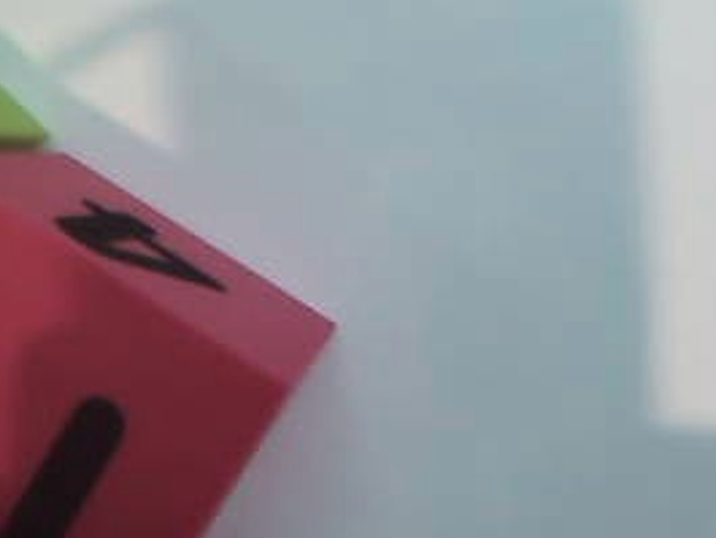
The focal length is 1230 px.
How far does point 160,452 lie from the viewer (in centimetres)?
14.8

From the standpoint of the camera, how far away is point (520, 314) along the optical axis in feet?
0.623

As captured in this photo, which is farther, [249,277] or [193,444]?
[249,277]

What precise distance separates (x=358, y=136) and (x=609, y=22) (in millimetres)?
43

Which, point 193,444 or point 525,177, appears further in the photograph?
point 525,177

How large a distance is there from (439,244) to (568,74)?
3.3 centimetres

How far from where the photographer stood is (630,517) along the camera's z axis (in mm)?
190

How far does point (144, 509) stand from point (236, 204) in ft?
0.192

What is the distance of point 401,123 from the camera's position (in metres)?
0.190

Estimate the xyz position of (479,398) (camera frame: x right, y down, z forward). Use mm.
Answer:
(19, 20, 191)

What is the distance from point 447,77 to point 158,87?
46 millimetres

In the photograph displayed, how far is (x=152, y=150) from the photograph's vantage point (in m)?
0.193

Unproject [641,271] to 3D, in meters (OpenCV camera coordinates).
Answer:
(0.043, 0.000, 0.188)

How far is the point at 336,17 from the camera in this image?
0.623ft

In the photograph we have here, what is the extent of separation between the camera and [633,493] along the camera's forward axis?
0.190 meters

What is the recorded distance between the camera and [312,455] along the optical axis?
194mm

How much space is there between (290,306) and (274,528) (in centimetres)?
3.5

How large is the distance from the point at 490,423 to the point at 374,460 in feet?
0.062

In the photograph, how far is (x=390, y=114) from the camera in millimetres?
190

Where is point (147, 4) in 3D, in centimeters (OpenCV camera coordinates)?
(-3.4, -4.2, 19.2)

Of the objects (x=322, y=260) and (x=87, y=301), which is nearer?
(x=87, y=301)
